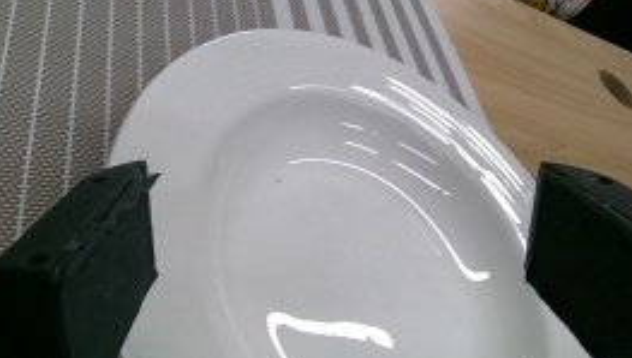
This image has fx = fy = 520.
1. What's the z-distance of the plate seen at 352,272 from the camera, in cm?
21.7
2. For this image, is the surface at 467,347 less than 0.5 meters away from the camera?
Yes.
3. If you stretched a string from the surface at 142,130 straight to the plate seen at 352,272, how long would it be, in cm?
10.5
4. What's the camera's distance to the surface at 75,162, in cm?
18.0
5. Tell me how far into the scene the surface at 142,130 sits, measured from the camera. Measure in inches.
6.2
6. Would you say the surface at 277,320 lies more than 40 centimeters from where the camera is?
No.
